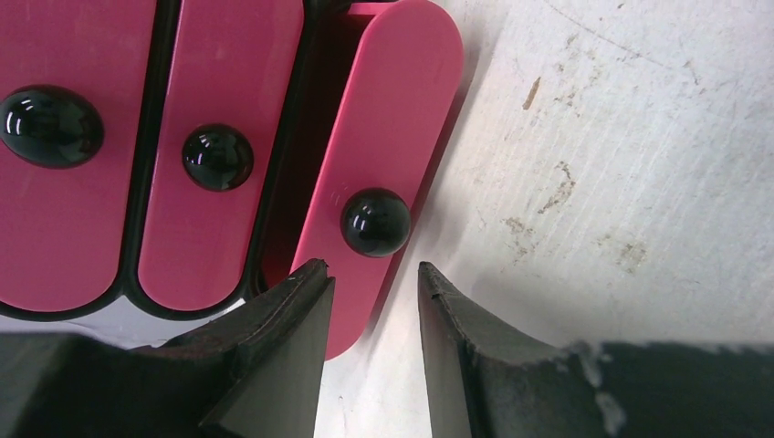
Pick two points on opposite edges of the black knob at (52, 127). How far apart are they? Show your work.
Real span ≈ 3.0 cm
Opposite edges: (52, 86), (52, 167)
Span in the image = 167 - 86 = 81 px
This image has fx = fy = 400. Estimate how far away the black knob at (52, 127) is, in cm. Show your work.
Distance from the camera = focal length × real span / span in the image = 400 × 3.0 / 81 = 14.8 cm
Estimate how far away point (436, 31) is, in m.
0.157
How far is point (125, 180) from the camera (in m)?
0.174
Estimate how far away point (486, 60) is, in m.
0.175
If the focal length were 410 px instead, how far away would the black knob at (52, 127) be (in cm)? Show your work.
Distance from the camera = focal length × real span / span in the image = 410 × 3.0 / 81 = 15.2 cm
